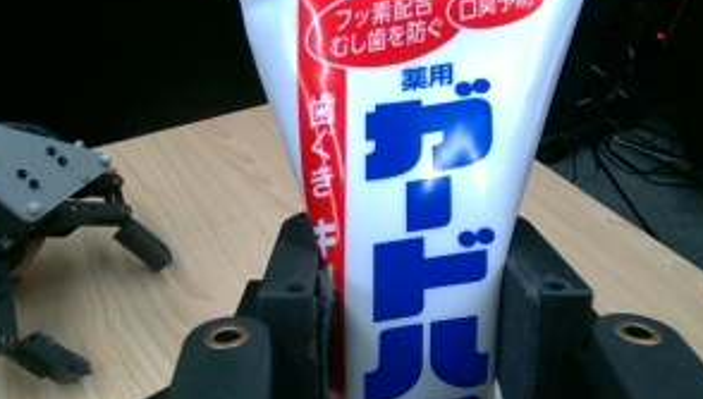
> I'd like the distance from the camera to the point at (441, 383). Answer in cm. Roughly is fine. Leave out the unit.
9
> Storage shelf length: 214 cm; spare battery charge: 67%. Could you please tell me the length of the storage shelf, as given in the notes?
214 cm
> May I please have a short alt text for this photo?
Gripper holding a white, red and blue toothpaste tube
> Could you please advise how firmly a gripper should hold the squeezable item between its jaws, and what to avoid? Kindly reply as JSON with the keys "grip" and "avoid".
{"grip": "gentle but steady", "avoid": "squeezing hard enough to push out the contents or dent the packaging"}
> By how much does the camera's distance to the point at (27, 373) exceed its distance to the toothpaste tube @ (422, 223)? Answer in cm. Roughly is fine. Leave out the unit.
23
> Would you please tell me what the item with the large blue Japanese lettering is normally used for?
Cleaning teeth
